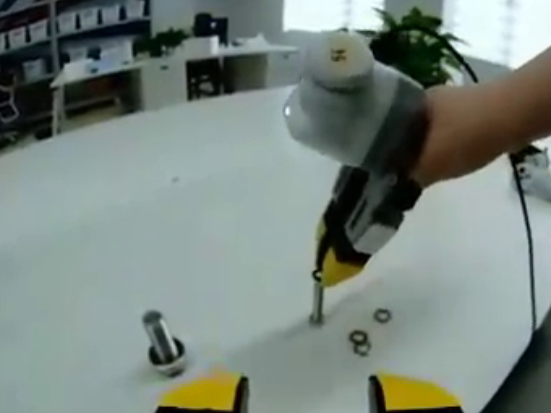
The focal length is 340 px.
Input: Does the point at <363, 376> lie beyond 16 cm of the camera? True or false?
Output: True
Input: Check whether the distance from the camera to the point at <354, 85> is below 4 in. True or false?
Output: False
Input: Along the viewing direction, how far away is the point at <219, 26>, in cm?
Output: 343.7 cm
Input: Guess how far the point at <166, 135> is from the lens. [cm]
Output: 86.7 cm
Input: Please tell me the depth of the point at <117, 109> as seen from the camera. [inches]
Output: 151.5 in
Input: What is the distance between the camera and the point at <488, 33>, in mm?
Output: 1915 mm
